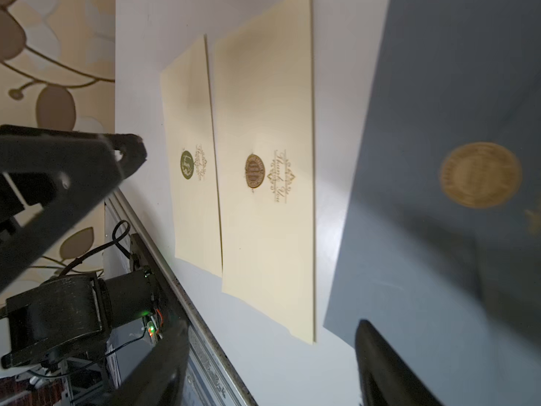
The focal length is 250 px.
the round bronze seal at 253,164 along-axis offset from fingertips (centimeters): 13.0
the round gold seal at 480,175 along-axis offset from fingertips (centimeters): 3.4
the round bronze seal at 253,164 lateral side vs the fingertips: left
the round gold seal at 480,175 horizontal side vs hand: right
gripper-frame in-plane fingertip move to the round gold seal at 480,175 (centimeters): right 8.7 and up 4.9
